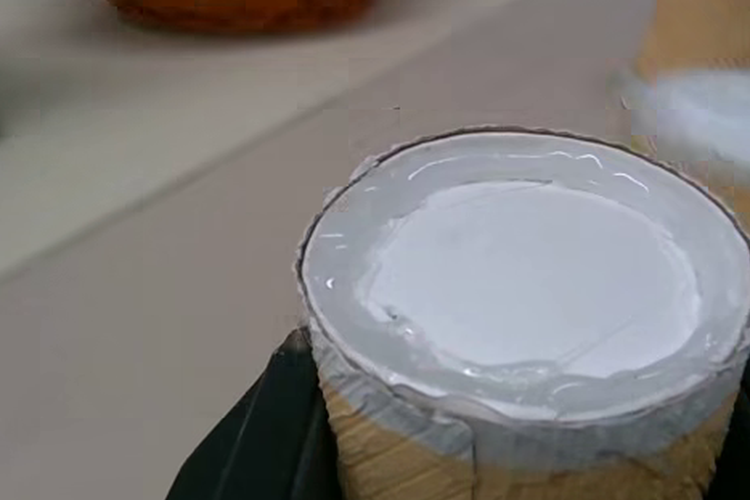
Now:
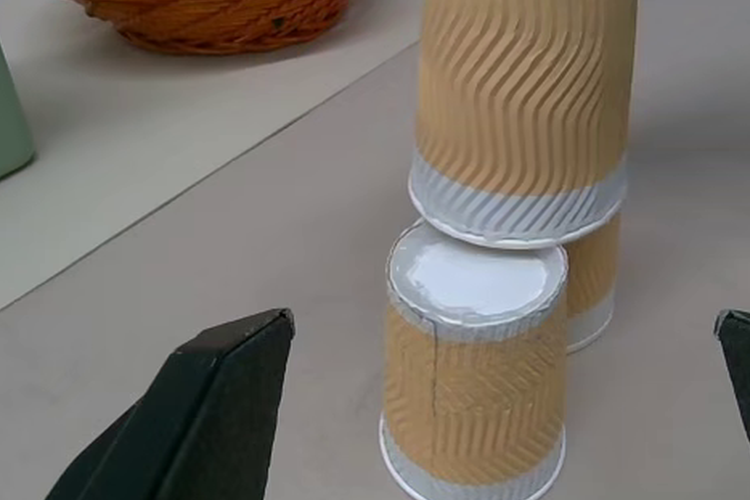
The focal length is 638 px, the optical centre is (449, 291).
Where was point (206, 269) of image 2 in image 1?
[215, 274]
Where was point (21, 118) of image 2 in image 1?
out of view
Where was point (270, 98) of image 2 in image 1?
[296, 80]
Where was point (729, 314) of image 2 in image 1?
on the gripper
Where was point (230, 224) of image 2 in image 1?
[247, 219]
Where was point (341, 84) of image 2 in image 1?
[381, 68]
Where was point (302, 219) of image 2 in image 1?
hidden
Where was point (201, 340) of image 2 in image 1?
on the gripper
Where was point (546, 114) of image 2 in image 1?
moved
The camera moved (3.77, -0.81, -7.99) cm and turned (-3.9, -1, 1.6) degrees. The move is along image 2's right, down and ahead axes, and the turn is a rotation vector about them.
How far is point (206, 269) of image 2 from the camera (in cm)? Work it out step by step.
Same point in image 1: (215, 274)
Lens distortion: small
With the camera's turn undone = (215, 274) rotated by (3.9, 1, -1.6) degrees = (226, 237)
Parallax in y = 237 - 269 = -32 px
Pixels from centre = 237 - 291 = -54 px
Depth = (focal length × move down - pixels from centre × move ahead) / parallax = (638 × (-0.81) - (-54) × (-7.99)) / (-32) = (-516.78 - 431.46) / (-32) = -948.24 / (-32) = 29.6 cm
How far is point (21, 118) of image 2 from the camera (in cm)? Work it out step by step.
Same point in image 1: out of view, so can't triangulate
Estimated depth ≈ 35.4 cm
